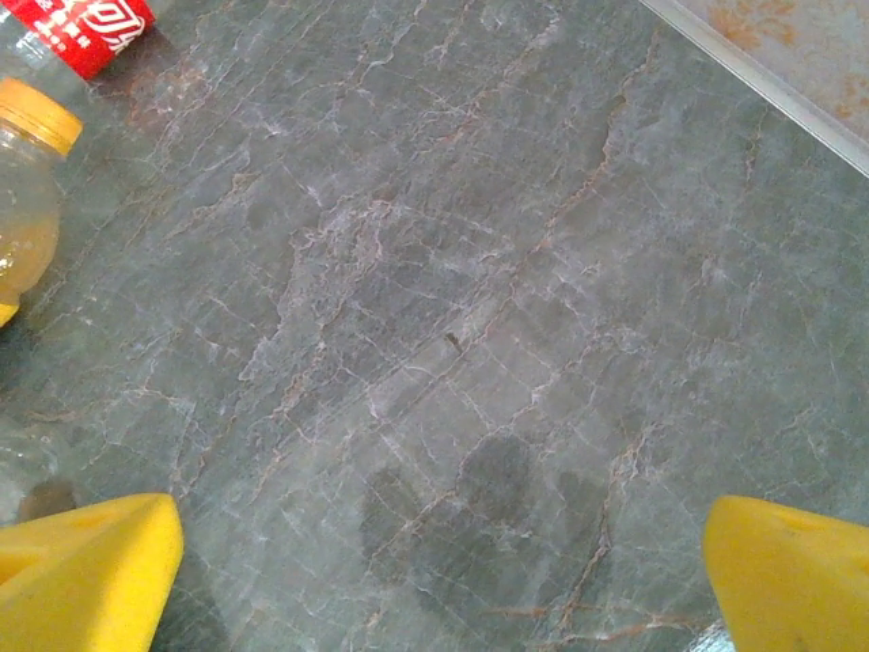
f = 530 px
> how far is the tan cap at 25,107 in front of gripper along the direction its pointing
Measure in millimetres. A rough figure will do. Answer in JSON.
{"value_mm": 157}
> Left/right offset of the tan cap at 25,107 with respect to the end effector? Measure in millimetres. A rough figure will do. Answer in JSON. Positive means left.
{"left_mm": 166}
